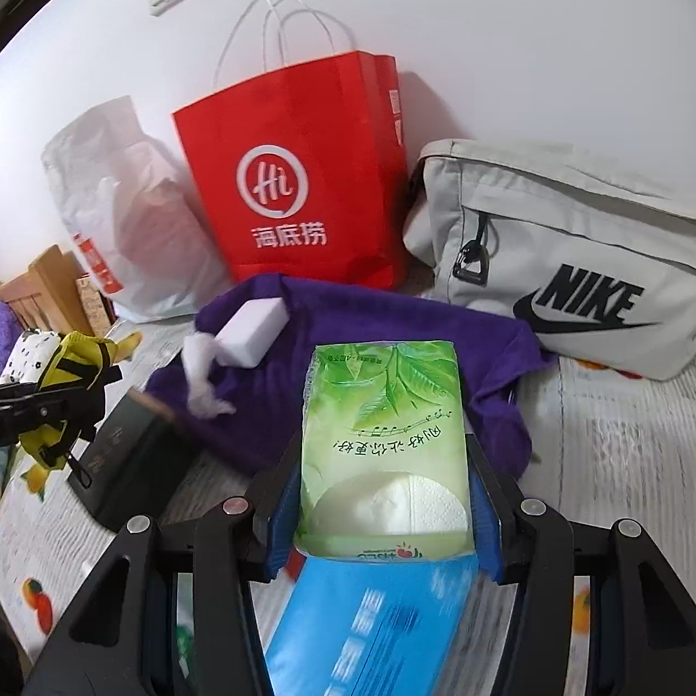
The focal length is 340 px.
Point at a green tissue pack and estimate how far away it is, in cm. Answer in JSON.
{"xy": [384, 475], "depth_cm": 9.3}
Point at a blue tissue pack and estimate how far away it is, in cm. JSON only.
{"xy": [357, 630], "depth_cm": 12.2}
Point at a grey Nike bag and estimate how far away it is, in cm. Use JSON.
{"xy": [618, 266], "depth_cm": 22.5}
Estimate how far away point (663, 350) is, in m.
0.24
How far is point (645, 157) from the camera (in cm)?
27.3
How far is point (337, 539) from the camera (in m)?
0.09
